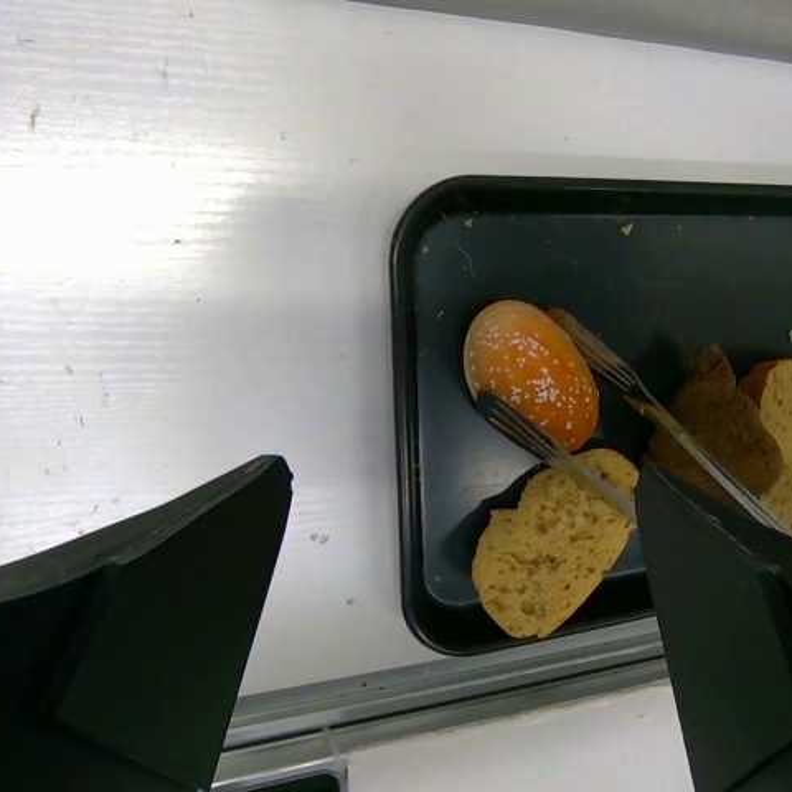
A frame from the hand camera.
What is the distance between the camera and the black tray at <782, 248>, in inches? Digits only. 14.5
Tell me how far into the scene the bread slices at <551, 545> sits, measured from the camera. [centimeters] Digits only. 33.4
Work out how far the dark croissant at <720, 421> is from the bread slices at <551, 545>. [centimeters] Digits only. 10.7
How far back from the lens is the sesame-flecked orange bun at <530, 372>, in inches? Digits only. 11.4
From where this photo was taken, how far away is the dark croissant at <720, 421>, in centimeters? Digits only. 33.0
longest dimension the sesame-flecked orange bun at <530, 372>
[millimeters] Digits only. 70
